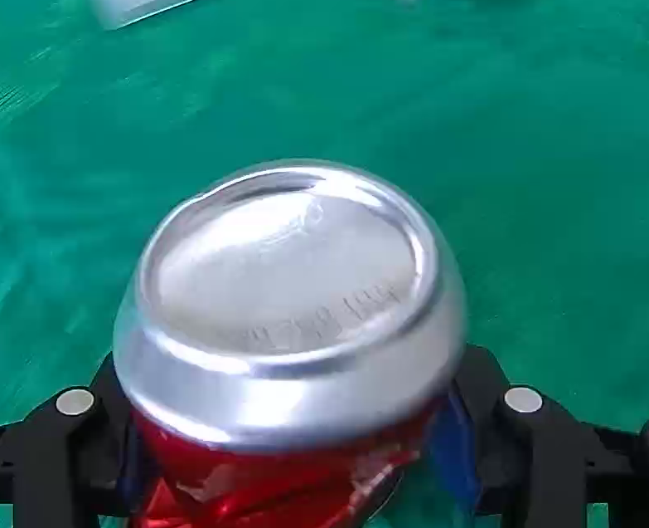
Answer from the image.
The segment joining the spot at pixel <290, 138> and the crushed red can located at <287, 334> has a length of 9 centimetres.
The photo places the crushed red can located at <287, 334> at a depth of 8 centimetres.
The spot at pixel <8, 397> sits 11 centimetres from the camera.
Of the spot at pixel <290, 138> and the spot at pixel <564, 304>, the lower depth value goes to the spot at pixel <564, 304>.
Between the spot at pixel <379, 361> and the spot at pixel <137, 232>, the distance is 9 centimetres.
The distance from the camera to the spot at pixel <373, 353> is 8 centimetres.
